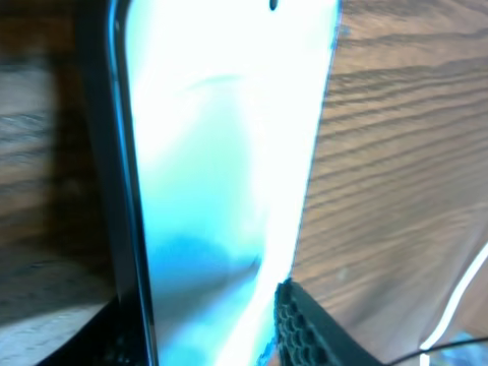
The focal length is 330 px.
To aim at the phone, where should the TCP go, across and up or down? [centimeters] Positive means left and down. -0.1, -5.3
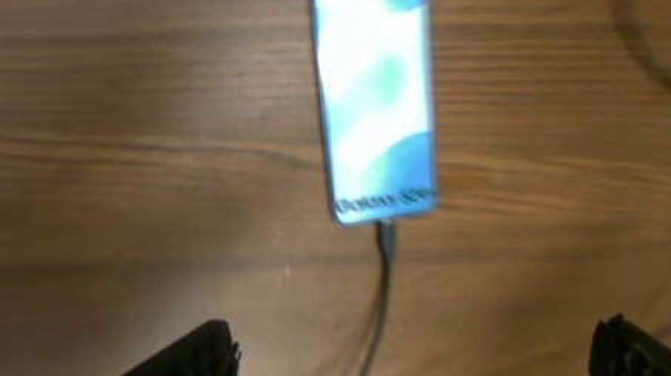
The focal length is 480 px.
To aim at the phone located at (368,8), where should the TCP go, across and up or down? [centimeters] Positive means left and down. 2.2, -3.4
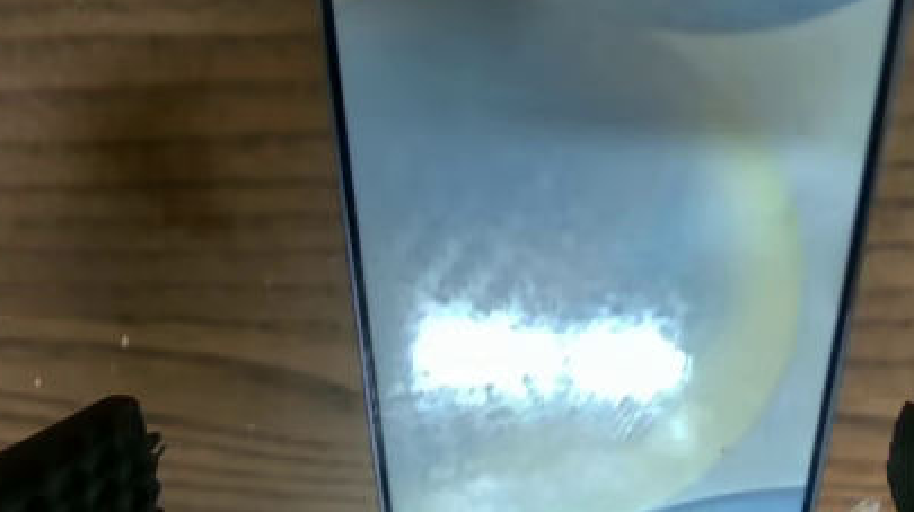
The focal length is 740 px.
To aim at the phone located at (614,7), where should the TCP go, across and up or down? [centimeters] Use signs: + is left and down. -1.4, -5.1
